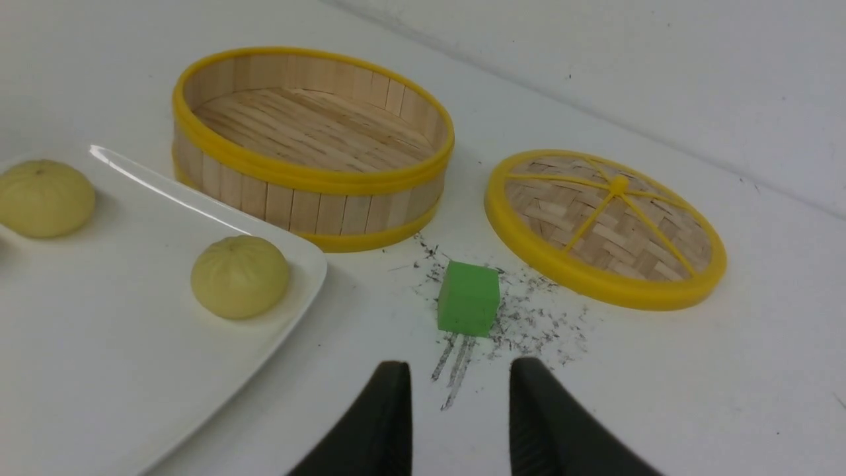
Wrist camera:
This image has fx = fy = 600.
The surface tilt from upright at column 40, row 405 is 89°.
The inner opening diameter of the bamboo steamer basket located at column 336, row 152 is 8 inches.
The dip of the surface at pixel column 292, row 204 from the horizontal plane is 87°.
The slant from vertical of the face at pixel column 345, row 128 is 89°.
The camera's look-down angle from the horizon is 36°.
